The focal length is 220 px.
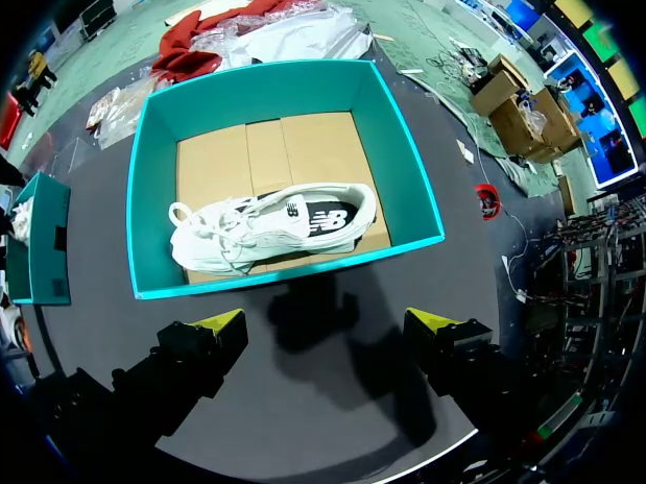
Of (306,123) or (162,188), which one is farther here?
(306,123)

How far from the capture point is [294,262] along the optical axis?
33.9 cm

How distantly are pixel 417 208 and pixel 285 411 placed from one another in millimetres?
397

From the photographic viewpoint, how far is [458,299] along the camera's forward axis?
383mm

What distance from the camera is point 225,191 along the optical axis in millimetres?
336

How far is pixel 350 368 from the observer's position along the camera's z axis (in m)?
0.334

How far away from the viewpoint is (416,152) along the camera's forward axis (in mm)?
247

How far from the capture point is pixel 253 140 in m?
0.353

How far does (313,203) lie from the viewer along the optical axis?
0.306 meters

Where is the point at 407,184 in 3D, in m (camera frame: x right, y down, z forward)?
(0.116, -0.078, 0.280)

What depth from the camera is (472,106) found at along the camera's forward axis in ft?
5.012

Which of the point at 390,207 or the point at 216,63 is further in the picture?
the point at 216,63

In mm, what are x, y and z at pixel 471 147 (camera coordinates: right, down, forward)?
(1248, -781, 1430)

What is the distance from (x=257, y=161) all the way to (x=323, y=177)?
0.118m

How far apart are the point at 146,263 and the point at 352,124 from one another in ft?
1.365

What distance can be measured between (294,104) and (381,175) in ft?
0.659

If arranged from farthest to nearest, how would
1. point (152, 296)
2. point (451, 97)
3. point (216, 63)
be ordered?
point (451, 97) > point (216, 63) > point (152, 296)

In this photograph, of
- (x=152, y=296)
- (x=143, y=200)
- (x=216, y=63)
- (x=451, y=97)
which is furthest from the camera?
(x=451, y=97)

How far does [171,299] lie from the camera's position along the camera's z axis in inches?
12.00

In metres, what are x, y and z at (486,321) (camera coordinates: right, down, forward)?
(0.383, 0.191, 0.390)

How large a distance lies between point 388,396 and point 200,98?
61.7cm

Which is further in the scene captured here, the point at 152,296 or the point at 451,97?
the point at 451,97

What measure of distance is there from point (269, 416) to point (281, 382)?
85mm
